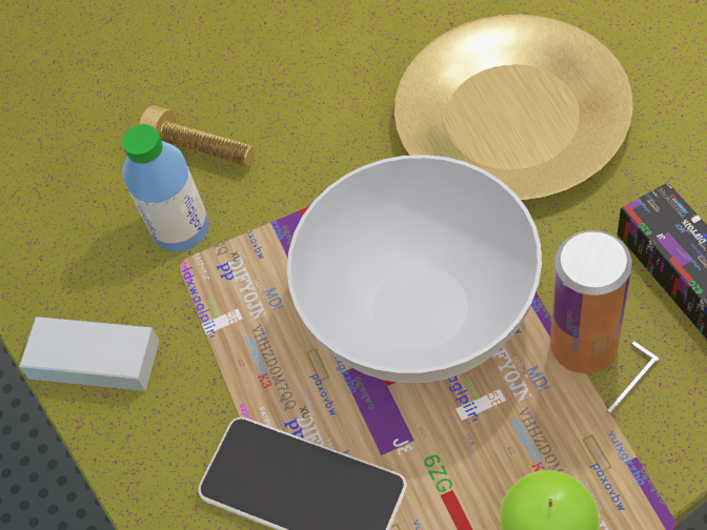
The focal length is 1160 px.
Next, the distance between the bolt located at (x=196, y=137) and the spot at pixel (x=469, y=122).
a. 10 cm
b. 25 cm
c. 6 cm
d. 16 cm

b

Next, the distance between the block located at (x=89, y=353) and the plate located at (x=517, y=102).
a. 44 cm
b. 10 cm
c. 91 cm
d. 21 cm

a

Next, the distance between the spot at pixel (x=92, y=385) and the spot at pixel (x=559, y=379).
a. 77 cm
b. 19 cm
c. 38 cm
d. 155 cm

c

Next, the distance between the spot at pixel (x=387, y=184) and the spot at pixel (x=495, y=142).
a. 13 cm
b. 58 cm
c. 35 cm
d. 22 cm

a

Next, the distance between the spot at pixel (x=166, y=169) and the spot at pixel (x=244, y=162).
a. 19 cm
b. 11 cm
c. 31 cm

b

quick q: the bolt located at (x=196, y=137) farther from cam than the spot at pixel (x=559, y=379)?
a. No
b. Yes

b

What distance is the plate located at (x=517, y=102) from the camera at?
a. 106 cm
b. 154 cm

a

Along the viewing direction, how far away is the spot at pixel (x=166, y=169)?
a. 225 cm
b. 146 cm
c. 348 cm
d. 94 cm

d

